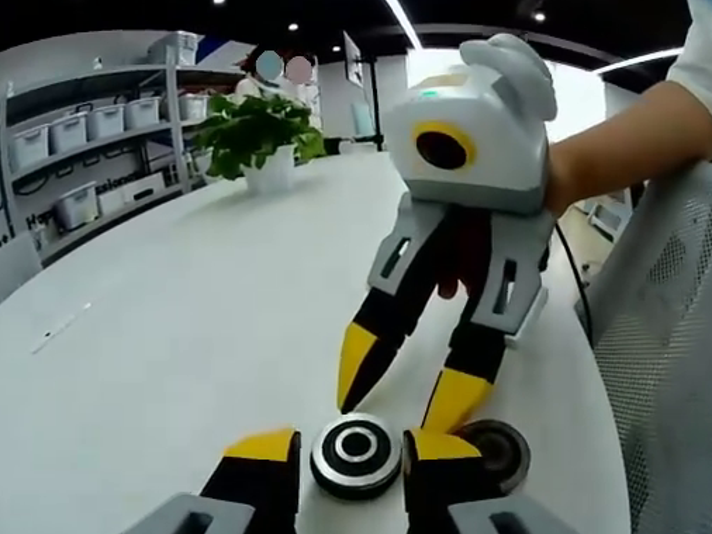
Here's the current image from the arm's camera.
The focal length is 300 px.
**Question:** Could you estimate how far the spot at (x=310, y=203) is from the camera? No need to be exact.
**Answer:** About 0.61 meters from the camera.

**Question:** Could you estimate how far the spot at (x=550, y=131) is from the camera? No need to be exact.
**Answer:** About 4.21 meters from the camera.

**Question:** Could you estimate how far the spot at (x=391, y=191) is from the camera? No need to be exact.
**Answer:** About 0.66 meters from the camera.

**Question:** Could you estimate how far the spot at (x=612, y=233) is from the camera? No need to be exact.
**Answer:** About 2.51 meters from the camera.

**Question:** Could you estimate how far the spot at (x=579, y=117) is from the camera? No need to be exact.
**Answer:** About 3.85 meters from the camera.

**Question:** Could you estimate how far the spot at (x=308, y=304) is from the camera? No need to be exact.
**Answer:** About 0.26 meters from the camera.

